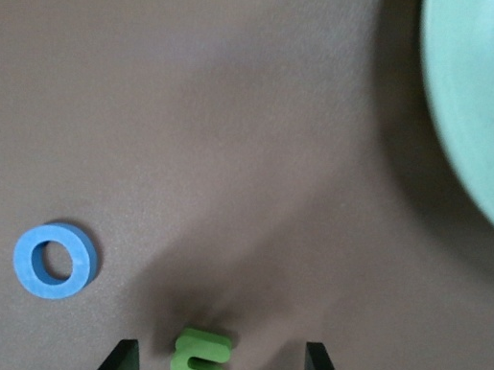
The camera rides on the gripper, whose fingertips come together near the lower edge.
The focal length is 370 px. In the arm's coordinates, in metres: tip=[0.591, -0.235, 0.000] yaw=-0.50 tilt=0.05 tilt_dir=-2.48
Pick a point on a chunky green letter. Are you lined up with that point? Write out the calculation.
Chunky green letter: pixel (200, 357)
Where the gripper would land: (221, 366)
Error right in the image ~ -0.009 m
Error up in the image ~ 0.006 m
Image right, in the arm's axes = (cos(yaw), sin(yaw)) = (cos(-0.50), sin(-0.50)) = (0.878, -0.479)
Image up, in the arm's axes = (-sin(yaw), cos(yaw)) = (0.479, 0.878)
Move = error right * image right + error up * image up = -0.009 * (0.878, -0.479) + 0.006 * (0.479, 0.878) = (-0.005, 0.010) m
Goal = tip + move = (0.591, -0.235) + (-0.005, 0.010) = (0.586, -0.225) m
Length of the move = sqrt((-0.005)**2 + 0.010**2) = 0.011 m
Lined up (within 0.02 m)? 0.011 < 0.02, so yes
